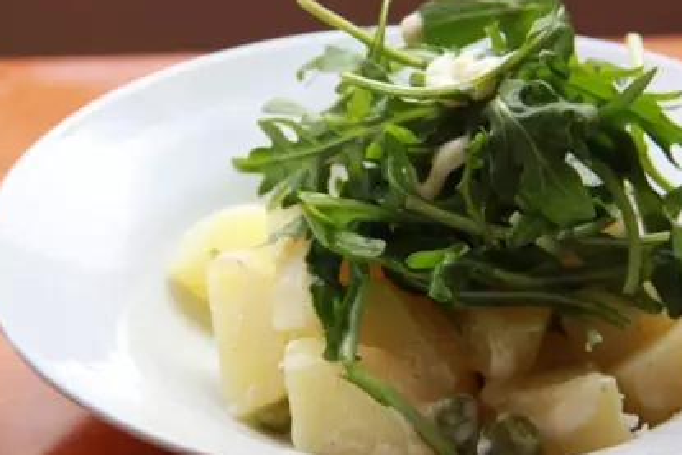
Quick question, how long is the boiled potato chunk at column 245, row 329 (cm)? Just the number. 3.9
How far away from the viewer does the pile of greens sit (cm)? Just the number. 47.1
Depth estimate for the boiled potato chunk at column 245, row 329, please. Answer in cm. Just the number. 48.6
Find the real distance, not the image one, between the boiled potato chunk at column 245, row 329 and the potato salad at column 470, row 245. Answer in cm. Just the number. 5.7
